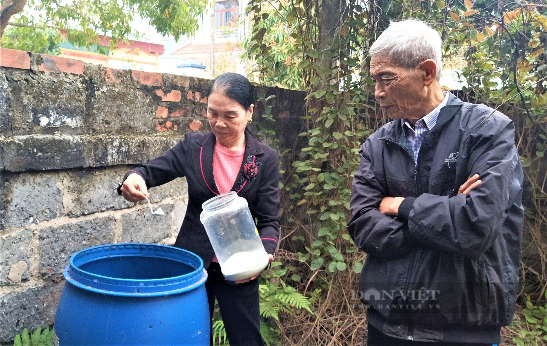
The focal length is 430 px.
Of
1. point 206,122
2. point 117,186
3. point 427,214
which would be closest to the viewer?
point 427,214

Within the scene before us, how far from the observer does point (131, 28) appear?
287 inches

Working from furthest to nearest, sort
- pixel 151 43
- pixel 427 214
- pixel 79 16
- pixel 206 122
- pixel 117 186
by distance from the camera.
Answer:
pixel 151 43
pixel 79 16
pixel 206 122
pixel 117 186
pixel 427 214

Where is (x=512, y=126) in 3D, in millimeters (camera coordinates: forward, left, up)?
(1428, -788, 153)

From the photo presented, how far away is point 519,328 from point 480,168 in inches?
95.8

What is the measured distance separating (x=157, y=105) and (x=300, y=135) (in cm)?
131

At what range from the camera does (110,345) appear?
4.30 feet

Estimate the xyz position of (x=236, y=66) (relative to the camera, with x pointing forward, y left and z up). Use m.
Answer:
(12.62, 1.09, 3.10)

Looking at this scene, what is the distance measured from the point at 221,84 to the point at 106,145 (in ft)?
2.37

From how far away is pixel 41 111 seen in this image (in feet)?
6.15

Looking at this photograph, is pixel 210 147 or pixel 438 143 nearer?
pixel 438 143

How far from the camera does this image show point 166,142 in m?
2.56

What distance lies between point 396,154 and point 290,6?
240 centimetres

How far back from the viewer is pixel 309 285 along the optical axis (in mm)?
3336

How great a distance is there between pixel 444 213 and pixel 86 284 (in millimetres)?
1119

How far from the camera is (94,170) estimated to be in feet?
6.97

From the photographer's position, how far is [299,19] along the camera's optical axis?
10.9 feet

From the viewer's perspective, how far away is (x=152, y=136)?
2480 millimetres

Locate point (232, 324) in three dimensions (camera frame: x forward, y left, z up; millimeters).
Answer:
(1844, 177, -646)

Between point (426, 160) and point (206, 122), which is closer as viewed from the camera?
point (426, 160)

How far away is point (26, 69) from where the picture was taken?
1818mm

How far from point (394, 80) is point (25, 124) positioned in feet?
4.92

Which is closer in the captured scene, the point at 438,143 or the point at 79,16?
the point at 438,143
